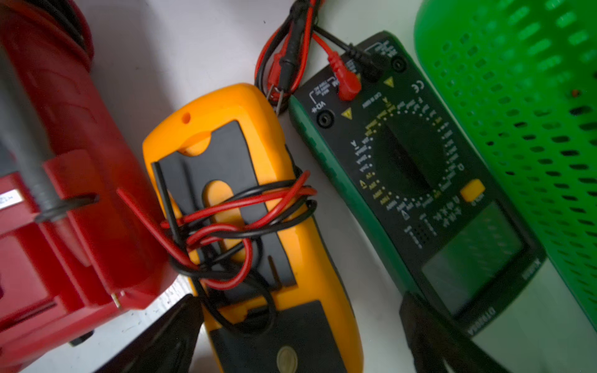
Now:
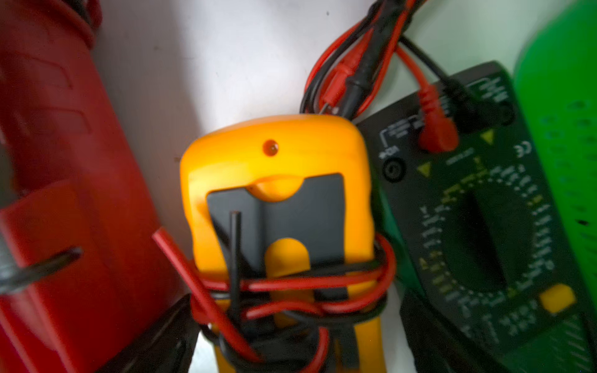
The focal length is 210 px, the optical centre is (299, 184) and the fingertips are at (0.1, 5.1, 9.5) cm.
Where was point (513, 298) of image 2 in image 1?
[439, 197]
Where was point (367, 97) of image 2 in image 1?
[299, 71]
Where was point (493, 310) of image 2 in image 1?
[426, 209]
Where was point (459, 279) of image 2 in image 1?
[394, 191]
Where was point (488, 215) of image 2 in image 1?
[404, 138]
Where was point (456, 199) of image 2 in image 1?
[376, 131]
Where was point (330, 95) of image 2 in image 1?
[273, 77]
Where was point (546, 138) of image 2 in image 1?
[440, 77]
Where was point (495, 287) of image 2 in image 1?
[423, 192]
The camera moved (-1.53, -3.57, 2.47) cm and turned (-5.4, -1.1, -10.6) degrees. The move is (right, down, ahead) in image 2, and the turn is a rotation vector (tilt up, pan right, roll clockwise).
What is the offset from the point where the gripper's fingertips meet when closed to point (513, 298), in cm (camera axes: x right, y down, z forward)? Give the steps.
Same point in image 1: (439, 197)
Lens distortion: small
With the camera's turn undone = (439, 197) rotated by (5.4, 1.1, 10.6) degrees = (441, 203)
Disparity in y = 203 - 298 = -95 px
Pixels from centre = 203 - 184 = 19 px
Depth = (focal length · move down - pixels from centre · move ahead) / disparity = (210 · (-3.57) - 19 · 2.47) / (-95) = (-749.7 - 46.93) / (-95) = -796.63 / (-95) = 8.4 cm
Right of the camera ≈ 8.6 cm
Down from the camera ≈ 4.3 cm
Offset = (right, down, depth) - fingertips = (8.6, 4.3, 8.4) - (0.1, 5.1, 9.5) = (8.5, -0.8, -1.1) cm
Would closing now pinch that exact spot? no
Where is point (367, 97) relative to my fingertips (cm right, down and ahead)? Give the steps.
Same point in image 1: (299, 71)
Lens distortion: small, but non-square pixels can throw off triangulation
Depth ≈ 9.2 cm
Right of the camera ≈ 3.0 cm
Down from the camera ≈ -3.6 cm
Offset = (right, down, depth) - fingertips = (3.0, -3.6, 9.2) - (0.1, 5.1, 9.5) = (2.9, -8.7, -0.3) cm
Would closing now pinch that exact spot? no
